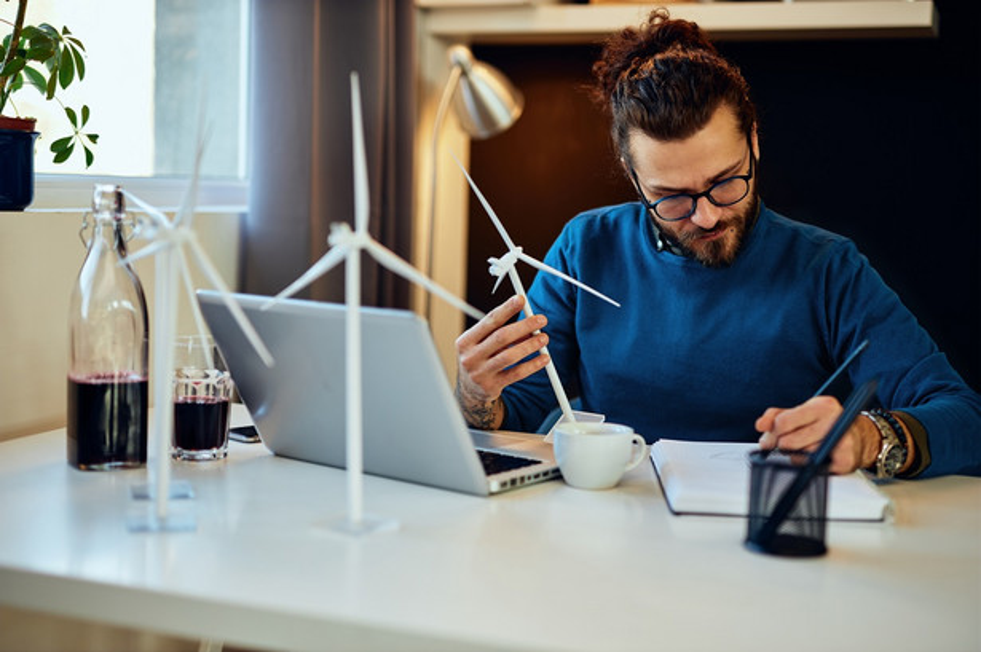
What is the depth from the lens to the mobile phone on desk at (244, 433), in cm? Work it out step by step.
Edges: (228, 435), (259, 435)
Real span across the line of sight: about 4.1 cm
Apparent span = 259 - 228 = 31 px
Focal length: about 1150 px
Distance = focal length * real span / apparent span = 1150 * 4.1 / 31 = 152.1 cm
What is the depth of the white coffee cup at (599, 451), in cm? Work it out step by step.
Edges: (553, 453), (647, 453)
Real span across the line of sight: about 10.5 cm
Apparent span = 647 - 553 = 94 px
Distance = focal length * real span / apparent span = 1150 * 10.5 / 94 = 128.5 cm
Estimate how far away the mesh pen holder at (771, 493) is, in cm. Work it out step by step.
Edges: (787, 453), (787, 556)
Real span across the line of sight: about 9.5 cm
Apparent span = 556 - 453 = 103 px
Distance = focal length * real span / apparent span = 1150 * 9.5 / 103 = 106.1 cm
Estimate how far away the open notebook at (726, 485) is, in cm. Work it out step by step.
Edges: (656, 479), (877, 487)
Real span across the line of sight: about 23.2 cm
Apparent span = sqrt((877 - 656)^2 + (487 - 479)^2) = 221 px
Distance = focal length * real span / apparent span = 1150 * 23.2 / 221 = 120.7 cm
